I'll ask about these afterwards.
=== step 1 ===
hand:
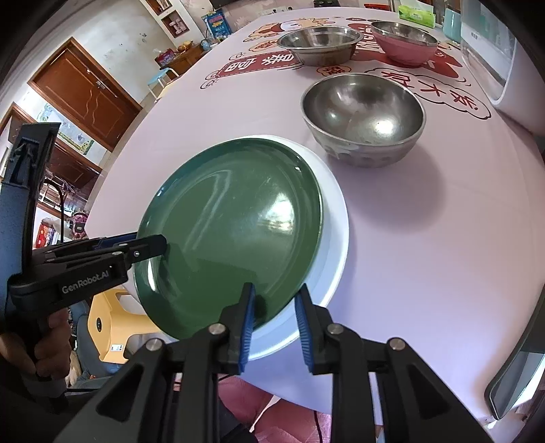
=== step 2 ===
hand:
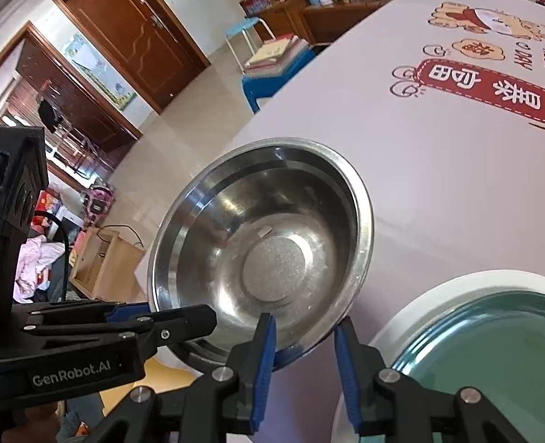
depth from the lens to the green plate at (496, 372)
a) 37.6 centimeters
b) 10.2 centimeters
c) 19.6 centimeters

b) 10.2 centimeters

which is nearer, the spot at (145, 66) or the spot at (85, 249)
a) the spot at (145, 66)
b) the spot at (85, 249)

b) the spot at (85, 249)

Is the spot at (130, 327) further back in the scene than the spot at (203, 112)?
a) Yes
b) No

b) No

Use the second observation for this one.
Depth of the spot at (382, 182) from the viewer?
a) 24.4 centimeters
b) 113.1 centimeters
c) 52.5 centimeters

a) 24.4 centimeters

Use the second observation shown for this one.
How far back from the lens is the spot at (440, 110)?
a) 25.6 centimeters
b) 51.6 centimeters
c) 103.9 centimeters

a) 25.6 centimeters

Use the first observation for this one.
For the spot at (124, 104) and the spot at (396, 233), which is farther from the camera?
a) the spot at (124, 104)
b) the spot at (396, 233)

a) the spot at (124, 104)

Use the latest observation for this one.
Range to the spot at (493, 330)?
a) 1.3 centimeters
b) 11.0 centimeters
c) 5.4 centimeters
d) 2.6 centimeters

b) 11.0 centimeters

